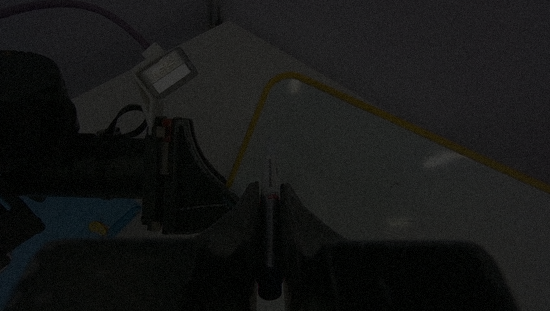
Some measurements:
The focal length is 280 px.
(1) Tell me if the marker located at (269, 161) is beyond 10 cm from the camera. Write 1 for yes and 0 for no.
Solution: 1
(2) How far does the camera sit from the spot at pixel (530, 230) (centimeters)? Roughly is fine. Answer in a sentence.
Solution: I'd say 21 cm.
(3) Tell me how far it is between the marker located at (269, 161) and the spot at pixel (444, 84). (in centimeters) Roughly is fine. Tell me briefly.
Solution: Close to 48 cm.
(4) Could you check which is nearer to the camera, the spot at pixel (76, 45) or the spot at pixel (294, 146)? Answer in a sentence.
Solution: The spot at pixel (294, 146) is closer.
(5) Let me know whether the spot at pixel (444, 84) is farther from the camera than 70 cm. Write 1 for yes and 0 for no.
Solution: 0
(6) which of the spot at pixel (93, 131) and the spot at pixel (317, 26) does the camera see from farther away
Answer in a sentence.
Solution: The spot at pixel (317, 26) is further away.
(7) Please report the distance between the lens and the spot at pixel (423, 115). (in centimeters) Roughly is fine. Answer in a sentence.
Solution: I'd say 57 cm.
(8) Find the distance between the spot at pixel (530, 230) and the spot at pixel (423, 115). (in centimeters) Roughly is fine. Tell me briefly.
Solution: Best guess: 41 cm.
